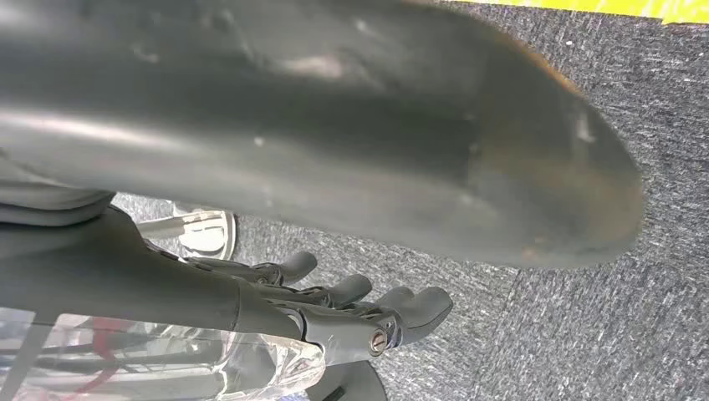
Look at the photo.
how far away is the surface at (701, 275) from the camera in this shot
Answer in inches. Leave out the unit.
22.0
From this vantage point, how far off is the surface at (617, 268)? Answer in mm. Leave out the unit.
623
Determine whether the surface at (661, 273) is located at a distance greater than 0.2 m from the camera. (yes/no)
Yes
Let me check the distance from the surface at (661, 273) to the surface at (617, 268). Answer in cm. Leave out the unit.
5.9
